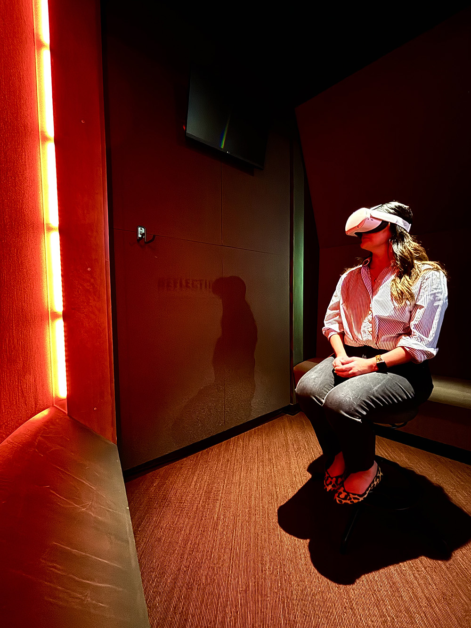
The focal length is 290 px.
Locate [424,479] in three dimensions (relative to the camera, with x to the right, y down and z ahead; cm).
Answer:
(116, 102, 179)

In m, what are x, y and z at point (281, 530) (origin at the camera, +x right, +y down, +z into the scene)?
(0.22, 1.05, 1.41)

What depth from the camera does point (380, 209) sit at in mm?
1420

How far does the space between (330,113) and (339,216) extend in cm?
89

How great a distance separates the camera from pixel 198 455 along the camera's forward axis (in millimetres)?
2129

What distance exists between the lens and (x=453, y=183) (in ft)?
7.18

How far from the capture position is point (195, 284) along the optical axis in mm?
2213

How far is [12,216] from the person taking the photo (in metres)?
0.99

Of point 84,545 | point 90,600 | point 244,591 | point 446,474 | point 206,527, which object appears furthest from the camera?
point 446,474

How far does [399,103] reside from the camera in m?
2.22

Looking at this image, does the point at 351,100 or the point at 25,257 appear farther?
the point at 351,100

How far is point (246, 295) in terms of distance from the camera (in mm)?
2572

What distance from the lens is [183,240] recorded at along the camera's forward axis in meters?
2.13

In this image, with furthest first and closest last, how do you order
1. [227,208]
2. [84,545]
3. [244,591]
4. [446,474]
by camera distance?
[227,208], [446,474], [244,591], [84,545]

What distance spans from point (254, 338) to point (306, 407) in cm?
123

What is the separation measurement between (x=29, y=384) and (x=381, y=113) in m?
2.97

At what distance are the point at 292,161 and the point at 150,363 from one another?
7.80 ft

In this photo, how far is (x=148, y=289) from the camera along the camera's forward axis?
197cm

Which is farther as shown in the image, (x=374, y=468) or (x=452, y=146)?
(x=452, y=146)

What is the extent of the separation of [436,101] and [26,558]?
311 cm

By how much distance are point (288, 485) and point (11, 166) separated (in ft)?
6.68

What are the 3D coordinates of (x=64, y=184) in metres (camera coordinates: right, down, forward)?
(-0.83, -0.63, 1.41)

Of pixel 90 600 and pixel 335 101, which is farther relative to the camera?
pixel 335 101
